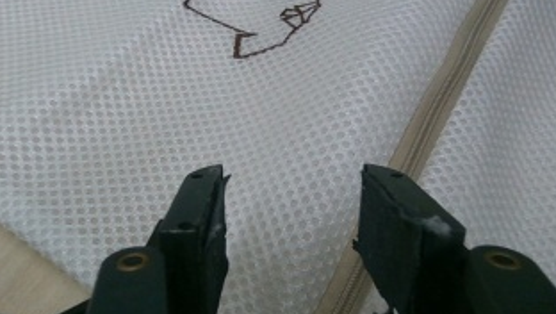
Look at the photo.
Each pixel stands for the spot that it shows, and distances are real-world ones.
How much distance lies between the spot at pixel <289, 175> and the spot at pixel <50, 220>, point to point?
Roughly 8.8 cm in a straight line.
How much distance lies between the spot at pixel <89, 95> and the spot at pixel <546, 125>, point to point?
Roughly 19.6 cm in a straight line.
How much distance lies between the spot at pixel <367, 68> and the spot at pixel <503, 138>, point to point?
Roughly 6.3 cm in a straight line.
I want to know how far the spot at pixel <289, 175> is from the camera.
I'd estimate 14.7 cm.
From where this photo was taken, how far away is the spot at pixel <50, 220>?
Around 13.5 cm.
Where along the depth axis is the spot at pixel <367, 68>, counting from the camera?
The camera is 17.3 cm from the spot at pixel <367, 68>.
